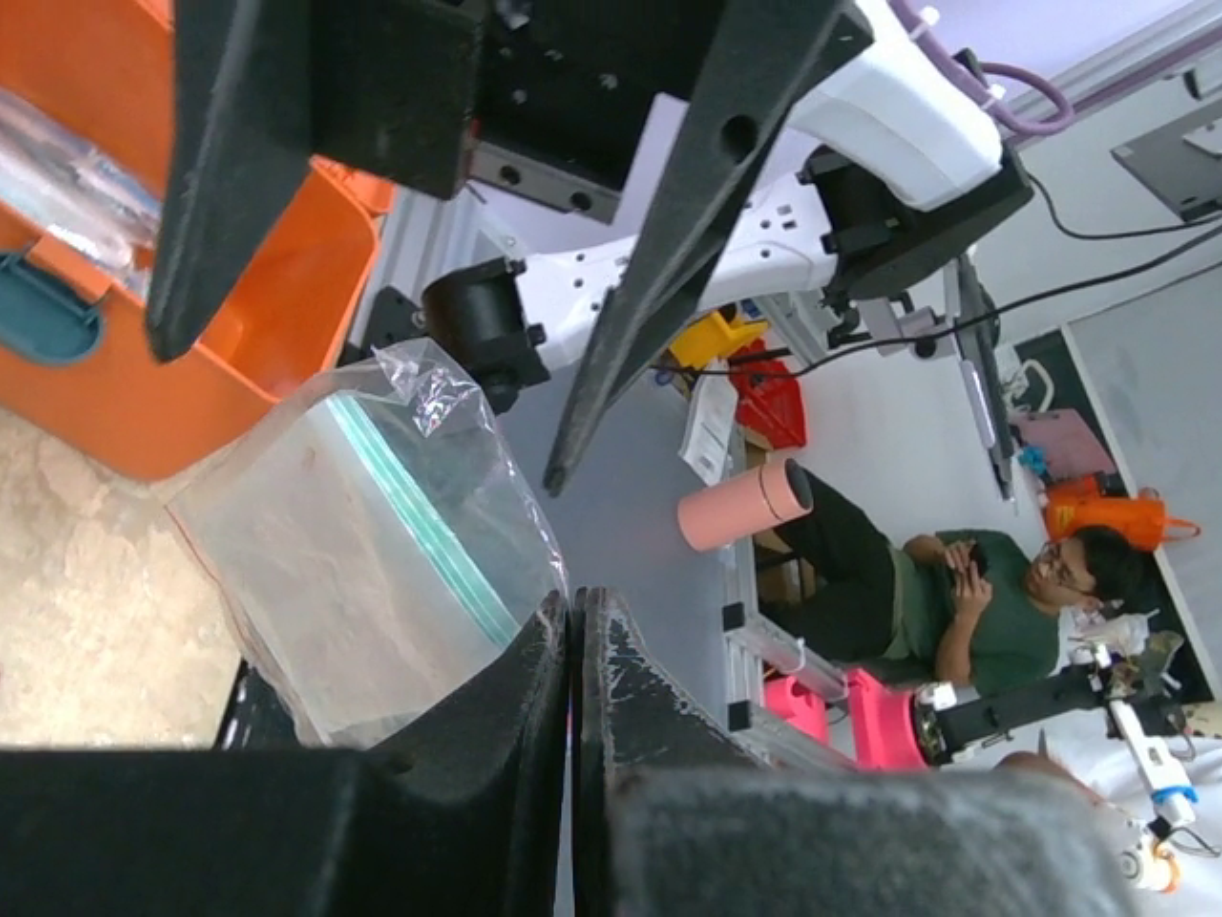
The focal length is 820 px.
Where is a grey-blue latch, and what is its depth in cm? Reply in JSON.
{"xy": [29, 308], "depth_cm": 31.1}
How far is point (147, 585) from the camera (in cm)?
41.9
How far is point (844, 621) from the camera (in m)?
2.249
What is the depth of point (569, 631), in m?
0.125
